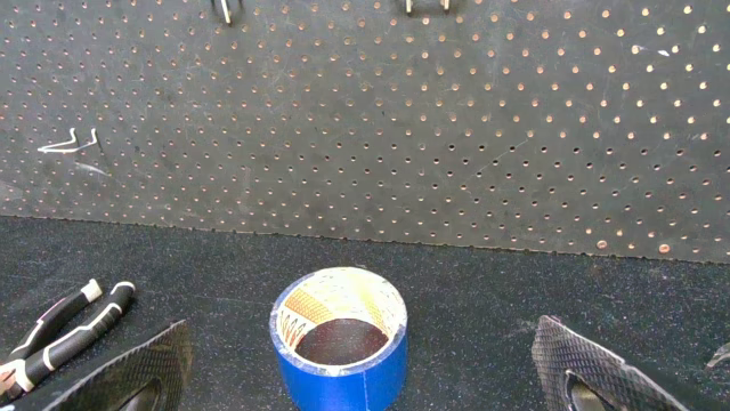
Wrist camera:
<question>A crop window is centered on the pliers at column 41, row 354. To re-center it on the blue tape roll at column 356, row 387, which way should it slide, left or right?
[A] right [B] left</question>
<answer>A</answer>
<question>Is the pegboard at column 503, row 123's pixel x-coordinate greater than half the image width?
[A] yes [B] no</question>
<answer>A</answer>
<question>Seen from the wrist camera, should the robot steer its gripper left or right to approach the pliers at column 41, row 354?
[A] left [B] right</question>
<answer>A</answer>
